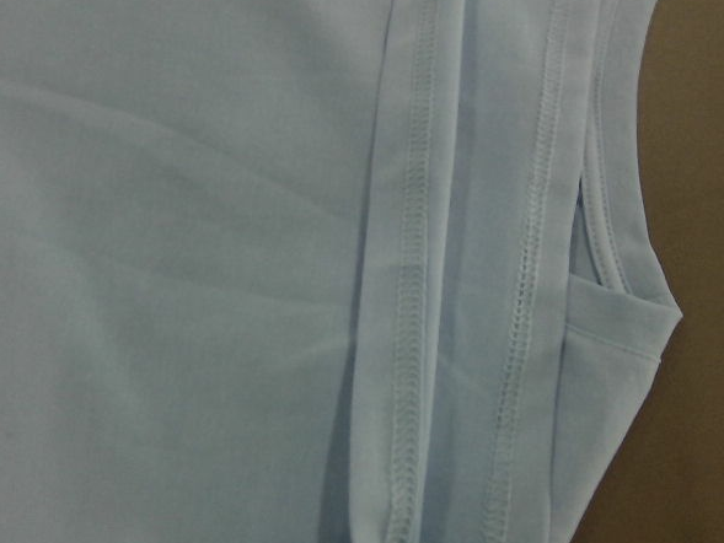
- the spot at pixel [445, 144] distance to camera: 20.4cm
- the spot at pixel [557, 7] z-depth: 22.6cm
- Euclidean distance the spot at pixel [210, 71] to the spot at pixel [234, 419]: 12.4cm
- camera-to-spot at pixel [465, 444] distance: 17.4cm
- point-to-point distance the spot at pixel [557, 7]–the spot at pixel [465, 444]: 17.3cm
